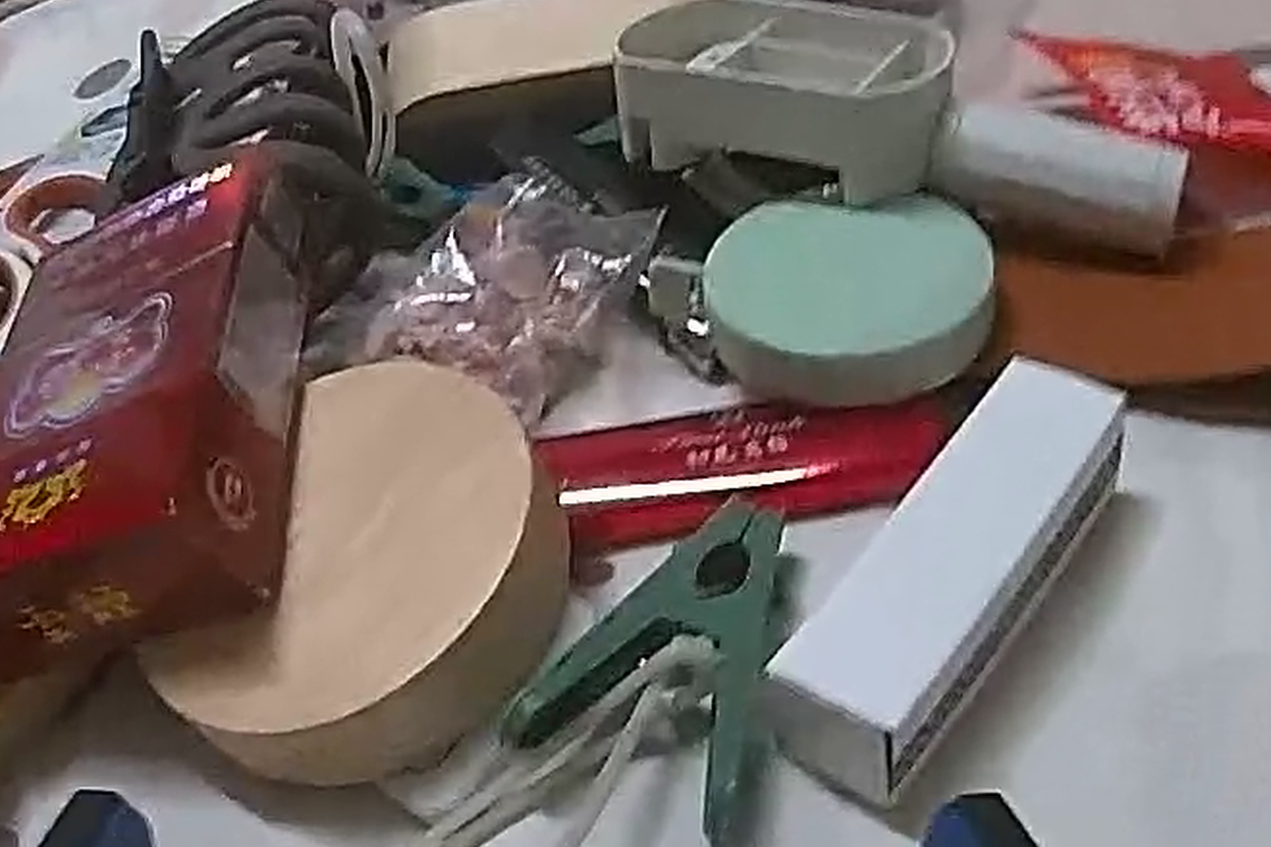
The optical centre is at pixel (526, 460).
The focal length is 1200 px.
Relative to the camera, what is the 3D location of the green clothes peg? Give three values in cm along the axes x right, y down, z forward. (2.0, 1.9, 15.2)
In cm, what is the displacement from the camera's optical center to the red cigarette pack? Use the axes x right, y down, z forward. (-5.8, -0.8, 16.1)
